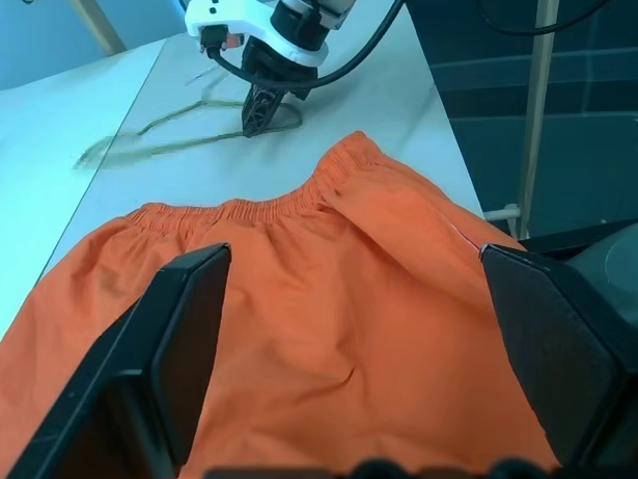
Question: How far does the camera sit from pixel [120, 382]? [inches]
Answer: It's 2.3 in away.

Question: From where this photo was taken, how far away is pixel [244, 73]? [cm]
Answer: It's 34.2 cm away.

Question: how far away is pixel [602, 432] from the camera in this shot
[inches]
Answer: Estimated at 2.6 in.

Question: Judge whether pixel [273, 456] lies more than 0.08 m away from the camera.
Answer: Yes.

